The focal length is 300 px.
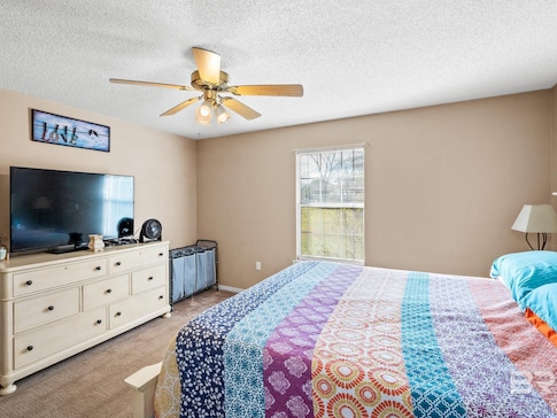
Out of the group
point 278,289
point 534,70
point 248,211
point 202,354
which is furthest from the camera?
point 248,211

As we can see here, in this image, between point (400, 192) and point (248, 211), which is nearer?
point (400, 192)

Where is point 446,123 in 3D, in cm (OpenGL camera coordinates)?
(179, 94, -341)

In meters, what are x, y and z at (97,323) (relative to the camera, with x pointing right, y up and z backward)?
(-1.73, -1.08, -2.69)

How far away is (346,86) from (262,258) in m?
2.64

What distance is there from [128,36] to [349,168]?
2.95 metres

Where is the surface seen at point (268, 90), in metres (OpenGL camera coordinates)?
(-0.08, 0.81, -1.97)

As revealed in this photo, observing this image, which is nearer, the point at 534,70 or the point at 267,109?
the point at 534,70

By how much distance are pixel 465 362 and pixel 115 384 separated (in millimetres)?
2341

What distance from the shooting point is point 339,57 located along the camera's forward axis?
7.18 feet

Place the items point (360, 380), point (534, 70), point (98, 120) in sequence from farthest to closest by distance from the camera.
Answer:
point (98, 120), point (534, 70), point (360, 380)

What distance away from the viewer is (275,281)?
2329mm

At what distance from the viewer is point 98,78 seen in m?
2.31

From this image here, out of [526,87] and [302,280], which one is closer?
[302,280]

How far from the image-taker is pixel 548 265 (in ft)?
6.26

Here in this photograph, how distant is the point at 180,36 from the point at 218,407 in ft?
6.70

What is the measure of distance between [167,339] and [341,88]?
2998 mm

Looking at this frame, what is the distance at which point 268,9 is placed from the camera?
157 cm

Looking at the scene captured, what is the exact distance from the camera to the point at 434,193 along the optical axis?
137 inches

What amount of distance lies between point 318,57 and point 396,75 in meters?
0.79

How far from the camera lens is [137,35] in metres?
1.71

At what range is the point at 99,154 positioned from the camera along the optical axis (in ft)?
10.8

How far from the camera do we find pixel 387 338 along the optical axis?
1494 millimetres
